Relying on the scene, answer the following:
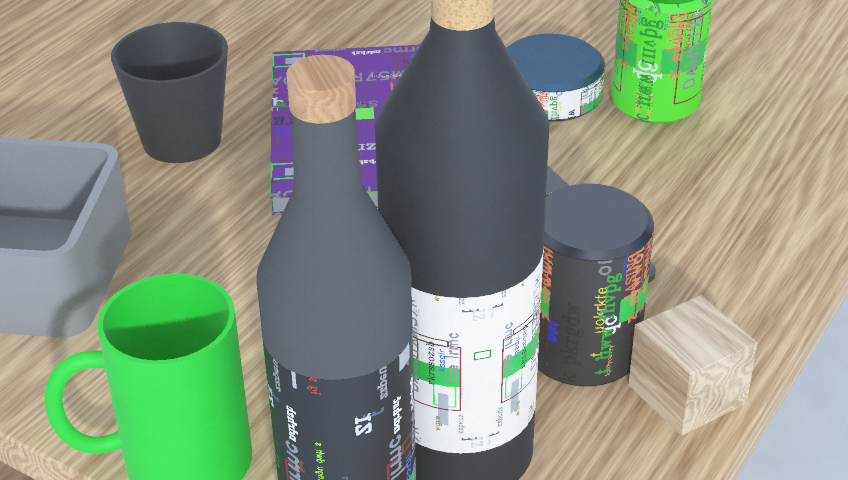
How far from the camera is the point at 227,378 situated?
0.801m

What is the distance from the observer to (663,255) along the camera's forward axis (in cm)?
101.2

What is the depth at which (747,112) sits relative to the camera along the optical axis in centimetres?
115.2

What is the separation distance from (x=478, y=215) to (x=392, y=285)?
2.23 inches

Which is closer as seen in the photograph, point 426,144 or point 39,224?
point 426,144

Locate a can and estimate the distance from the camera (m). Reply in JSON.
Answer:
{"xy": [561, 73], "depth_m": 1.135}

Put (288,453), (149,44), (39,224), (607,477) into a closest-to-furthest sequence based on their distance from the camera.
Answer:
(288,453)
(607,477)
(39,224)
(149,44)

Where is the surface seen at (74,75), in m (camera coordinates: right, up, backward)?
(-0.292, 0.137, -1.207)

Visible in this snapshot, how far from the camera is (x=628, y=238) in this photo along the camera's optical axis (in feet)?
2.791

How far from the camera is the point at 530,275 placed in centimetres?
75.6

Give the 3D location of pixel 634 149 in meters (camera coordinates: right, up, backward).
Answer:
(0.162, 0.070, -1.113)

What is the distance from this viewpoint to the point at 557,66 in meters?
1.143

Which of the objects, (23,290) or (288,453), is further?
(23,290)

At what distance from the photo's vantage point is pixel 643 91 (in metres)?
1.119

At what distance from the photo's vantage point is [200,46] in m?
1.116

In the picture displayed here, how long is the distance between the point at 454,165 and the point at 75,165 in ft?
1.358

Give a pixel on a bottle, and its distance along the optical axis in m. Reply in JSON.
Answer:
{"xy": [468, 241], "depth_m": 0.719}

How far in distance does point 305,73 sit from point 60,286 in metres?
0.356

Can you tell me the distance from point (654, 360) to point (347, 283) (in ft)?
0.881
